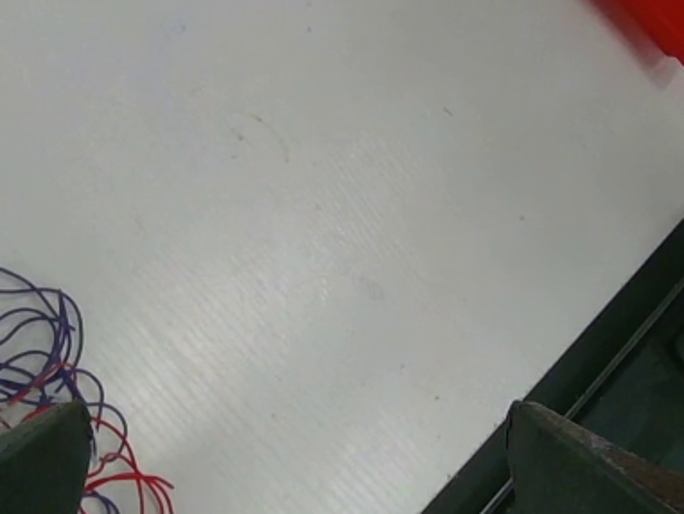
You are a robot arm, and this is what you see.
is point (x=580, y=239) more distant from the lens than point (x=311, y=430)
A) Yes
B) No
A)
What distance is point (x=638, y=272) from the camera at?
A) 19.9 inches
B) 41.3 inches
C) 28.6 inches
A)
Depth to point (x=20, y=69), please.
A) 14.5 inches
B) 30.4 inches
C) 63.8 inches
A)
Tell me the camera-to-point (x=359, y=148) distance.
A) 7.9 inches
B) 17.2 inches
B)
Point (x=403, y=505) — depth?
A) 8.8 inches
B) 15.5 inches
B)
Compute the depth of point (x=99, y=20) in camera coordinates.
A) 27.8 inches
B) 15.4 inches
B)
